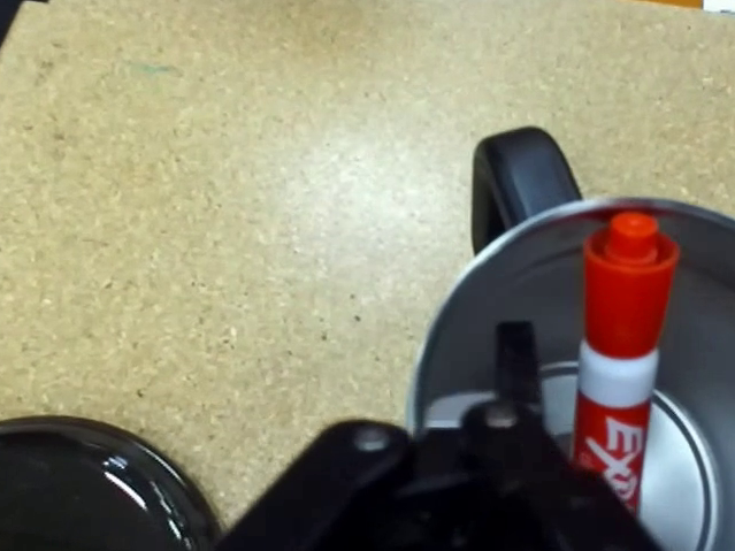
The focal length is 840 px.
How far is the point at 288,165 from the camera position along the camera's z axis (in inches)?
11.86

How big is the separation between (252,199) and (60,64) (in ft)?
0.30

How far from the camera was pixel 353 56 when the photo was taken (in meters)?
0.32

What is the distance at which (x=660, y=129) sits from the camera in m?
0.29

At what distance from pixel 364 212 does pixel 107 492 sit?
0.12 metres

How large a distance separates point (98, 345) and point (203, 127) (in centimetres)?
8.4

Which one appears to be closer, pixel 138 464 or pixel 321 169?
pixel 138 464

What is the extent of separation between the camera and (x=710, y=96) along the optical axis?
0.29 m

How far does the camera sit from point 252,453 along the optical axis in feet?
0.87

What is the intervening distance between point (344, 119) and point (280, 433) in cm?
11.3

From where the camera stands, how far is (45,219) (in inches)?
11.96

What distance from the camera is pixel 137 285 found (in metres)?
0.29

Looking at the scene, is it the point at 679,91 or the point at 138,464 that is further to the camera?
the point at 679,91

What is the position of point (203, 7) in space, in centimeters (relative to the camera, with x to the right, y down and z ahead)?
(-6.0, -10.1, 33.0)

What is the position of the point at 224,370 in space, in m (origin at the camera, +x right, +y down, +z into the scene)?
(-0.044, 0.030, 0.276)

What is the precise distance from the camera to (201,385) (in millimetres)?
276

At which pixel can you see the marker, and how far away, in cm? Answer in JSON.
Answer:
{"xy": [628, 298], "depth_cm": 15.9}
